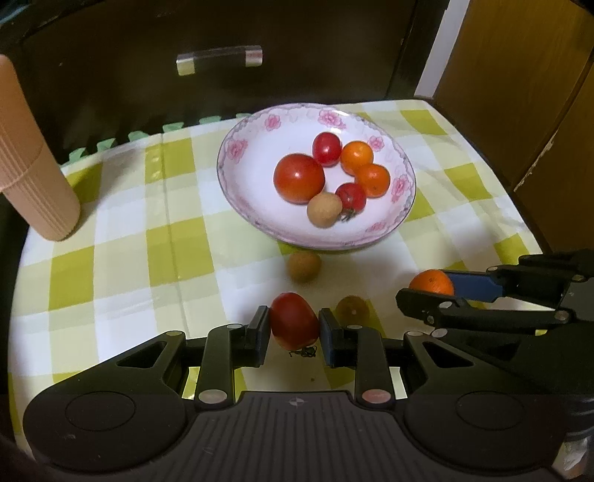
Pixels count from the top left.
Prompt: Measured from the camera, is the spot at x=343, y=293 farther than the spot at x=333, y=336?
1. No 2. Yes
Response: 2. Yes

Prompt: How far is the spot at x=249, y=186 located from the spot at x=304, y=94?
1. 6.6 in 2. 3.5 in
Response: 1. 6.6 in

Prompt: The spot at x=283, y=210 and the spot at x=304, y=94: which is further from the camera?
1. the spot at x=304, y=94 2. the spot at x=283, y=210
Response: 1. the spot at x=304, y=94

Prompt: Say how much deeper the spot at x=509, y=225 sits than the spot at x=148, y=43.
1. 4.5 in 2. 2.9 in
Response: 2. 2.9 in

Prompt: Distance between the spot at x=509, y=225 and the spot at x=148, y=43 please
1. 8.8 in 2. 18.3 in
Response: 2. 18.3 in

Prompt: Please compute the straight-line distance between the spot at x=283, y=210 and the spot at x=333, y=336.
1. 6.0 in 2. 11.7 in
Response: 1. 6.0 in

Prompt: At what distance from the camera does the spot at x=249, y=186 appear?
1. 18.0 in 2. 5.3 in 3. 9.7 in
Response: 3. 9.7 in

